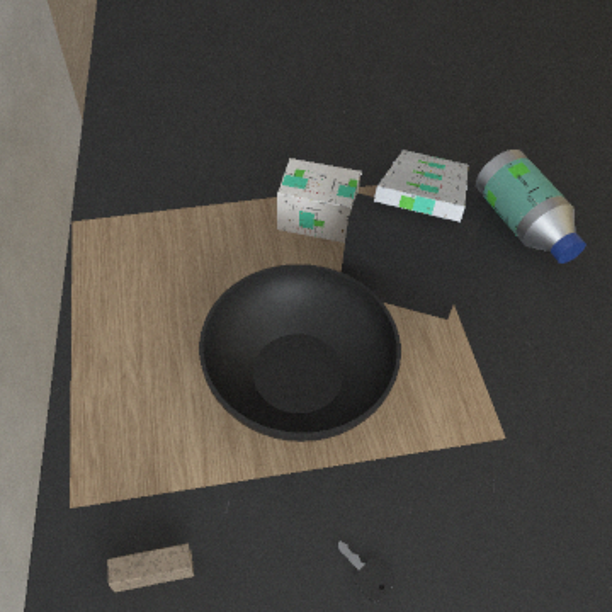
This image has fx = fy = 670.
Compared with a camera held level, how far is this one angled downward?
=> approximately 55 deg
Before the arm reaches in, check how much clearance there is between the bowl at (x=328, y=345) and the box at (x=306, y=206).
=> approximately 0.08 metres
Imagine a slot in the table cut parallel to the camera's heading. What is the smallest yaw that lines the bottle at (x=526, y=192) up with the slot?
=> approximately 28 deg
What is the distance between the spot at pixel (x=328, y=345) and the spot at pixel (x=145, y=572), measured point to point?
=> approximately 0.25 metres
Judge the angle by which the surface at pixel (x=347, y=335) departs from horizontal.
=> approximately 36 deg
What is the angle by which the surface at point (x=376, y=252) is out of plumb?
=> approximately 0 deg
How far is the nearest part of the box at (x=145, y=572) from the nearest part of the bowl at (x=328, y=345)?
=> approximately 0.10 metres
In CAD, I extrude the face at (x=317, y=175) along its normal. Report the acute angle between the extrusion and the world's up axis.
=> approximately 0 deg
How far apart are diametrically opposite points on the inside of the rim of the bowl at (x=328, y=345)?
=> approximately 0.16 metres
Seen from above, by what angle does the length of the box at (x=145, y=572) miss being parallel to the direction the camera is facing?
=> approximately 74 deg
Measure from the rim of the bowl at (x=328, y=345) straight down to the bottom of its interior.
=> approximately 0.05 metres
